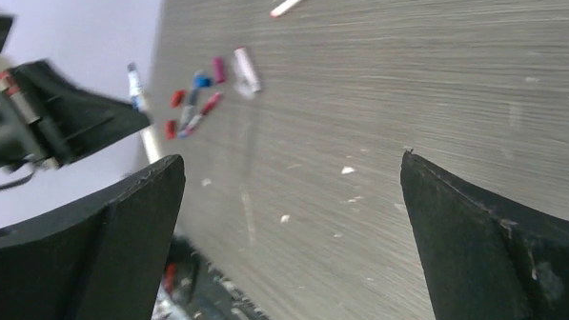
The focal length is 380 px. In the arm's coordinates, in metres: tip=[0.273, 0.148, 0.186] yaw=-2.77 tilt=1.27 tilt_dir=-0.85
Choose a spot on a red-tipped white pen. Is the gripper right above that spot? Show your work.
Red-tipped white pen: at (213, 100)
Going straight down, the gripper lands at: (477, 178)
Gap right in the picture ≈ -0.369 m
Gap up in the picture ≈ 0.134 m
Picture right, in the arm's axes = (cos(yaw), sin(yaw)) = (cos(-2.77), sin(-2.77)) = (-0.932, -0.363)
Picture up, in the arm's axes = (-sin(yaw), cos(yaw)) = (0.363, -0.932)
Move = gap right × picture right + gap up × picture up = -0.369 × (-0.932, -0.363) + 0.134 × (0.363, -0.932) = (0.393, 0.009) m
Target = tip + move = (0.273, 0.148) + (0.393, 0.009) = (0.666, 0.157) m
Distance to move = √(0.393² + 0.009²) = 0.393 m
Lined up (within 0.02 m)? 0.393 ≥ 0.02, so no
